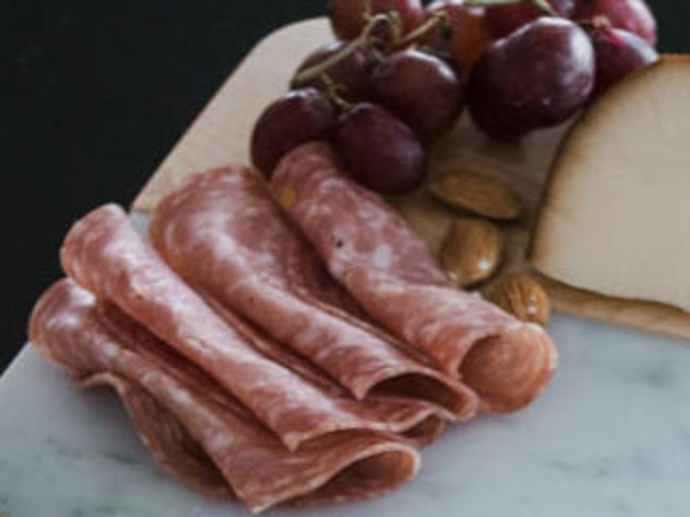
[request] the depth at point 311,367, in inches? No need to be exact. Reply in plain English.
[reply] Roughly 31 in from the viewpoint.
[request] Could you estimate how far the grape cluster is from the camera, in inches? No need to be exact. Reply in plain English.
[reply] Around 34 in.
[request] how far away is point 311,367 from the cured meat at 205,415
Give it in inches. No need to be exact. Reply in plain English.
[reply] My estimate is 1 in.
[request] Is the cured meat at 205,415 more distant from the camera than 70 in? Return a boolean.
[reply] false
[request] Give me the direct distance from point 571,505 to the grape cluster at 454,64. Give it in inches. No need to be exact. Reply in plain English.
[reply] 5 in
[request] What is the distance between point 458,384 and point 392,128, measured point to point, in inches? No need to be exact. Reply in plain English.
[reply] Close to 3 in.
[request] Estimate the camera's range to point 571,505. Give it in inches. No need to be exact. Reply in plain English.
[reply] Roughly 31 in from the viewpoint.
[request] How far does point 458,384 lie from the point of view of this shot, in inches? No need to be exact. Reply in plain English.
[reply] Somewhere near 31 in.
